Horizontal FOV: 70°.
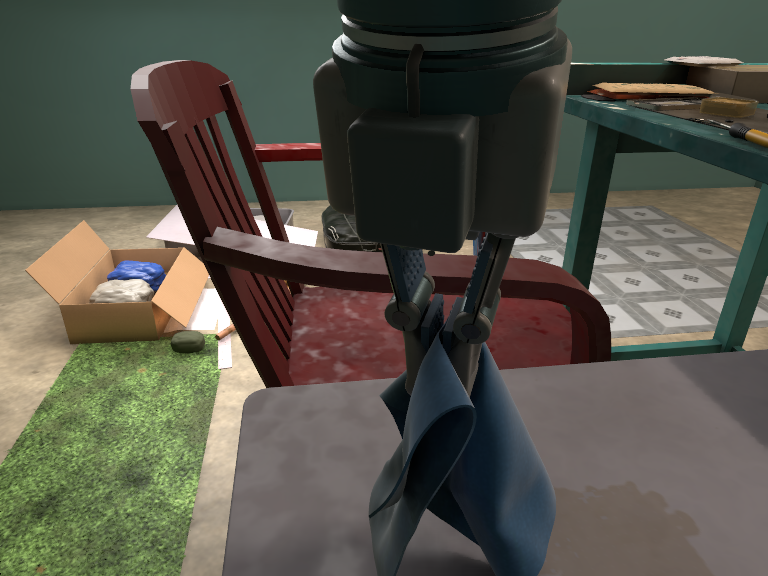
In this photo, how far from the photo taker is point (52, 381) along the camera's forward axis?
143.7 centimetres

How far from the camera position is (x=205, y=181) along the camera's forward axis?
70.2 cm

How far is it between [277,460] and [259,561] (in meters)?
0.081

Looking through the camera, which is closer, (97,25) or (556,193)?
(97,25)

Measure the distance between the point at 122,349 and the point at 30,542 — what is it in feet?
2.138

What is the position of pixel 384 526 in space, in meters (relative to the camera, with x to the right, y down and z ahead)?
(0.000, 0.114, 0.263)

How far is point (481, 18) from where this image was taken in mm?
134

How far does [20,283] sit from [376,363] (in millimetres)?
1745

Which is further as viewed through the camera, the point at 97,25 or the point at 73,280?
the point at 97,25

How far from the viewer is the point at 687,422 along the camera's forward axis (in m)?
0.436

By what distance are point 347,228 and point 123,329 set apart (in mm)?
867

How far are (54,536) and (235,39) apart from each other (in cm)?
216.6

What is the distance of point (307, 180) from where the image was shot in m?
2.820

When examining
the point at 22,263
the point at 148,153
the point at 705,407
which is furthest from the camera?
the point at 148,153

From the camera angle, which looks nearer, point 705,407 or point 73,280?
point 705,407

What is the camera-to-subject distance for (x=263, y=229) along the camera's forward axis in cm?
221.5

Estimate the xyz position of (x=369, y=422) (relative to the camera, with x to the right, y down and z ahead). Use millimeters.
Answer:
(-11, 105, 431)

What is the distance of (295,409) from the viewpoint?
1.456 ft

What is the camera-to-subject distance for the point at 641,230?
2.526 metres

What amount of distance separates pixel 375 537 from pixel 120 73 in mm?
2735

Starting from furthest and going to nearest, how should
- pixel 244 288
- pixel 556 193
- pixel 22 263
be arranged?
pixel 556 193
pixel 22 263
pixel 244 288

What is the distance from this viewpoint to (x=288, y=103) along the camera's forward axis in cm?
264.3

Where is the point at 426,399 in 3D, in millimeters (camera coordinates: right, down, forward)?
(15, 40, 199)
